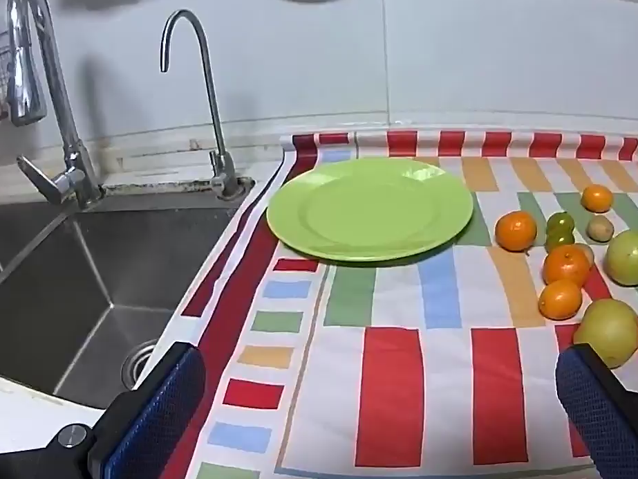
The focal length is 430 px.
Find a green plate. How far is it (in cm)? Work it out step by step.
Position in the image: (360, 209)
Edge pixels: (267, 210), (472, 210)
Size in the image = 472 - 267 = 205 px
Physical size ≈ 21.9 cm
Depth = focal length × physical size / size in the image = 430 × 21.9 / 205 = 45.9 cm
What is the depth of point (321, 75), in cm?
57.3
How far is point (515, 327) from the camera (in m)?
0.313
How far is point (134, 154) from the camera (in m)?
0.634
